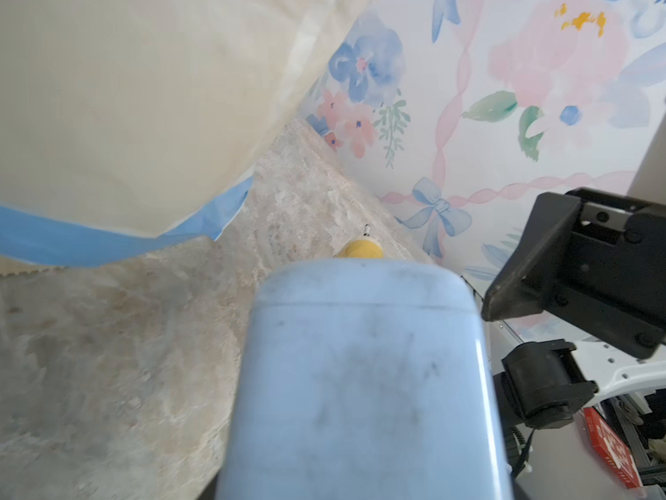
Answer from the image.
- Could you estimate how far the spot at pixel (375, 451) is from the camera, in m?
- about 0.051 m
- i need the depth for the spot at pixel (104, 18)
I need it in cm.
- about 9.9 cm
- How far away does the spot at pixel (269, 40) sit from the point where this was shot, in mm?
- about 136 mm
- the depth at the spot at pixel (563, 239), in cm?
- about 14.7 cm
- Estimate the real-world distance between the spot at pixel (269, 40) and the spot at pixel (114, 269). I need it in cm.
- about 20.7 cm
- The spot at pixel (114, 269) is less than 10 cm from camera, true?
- nope
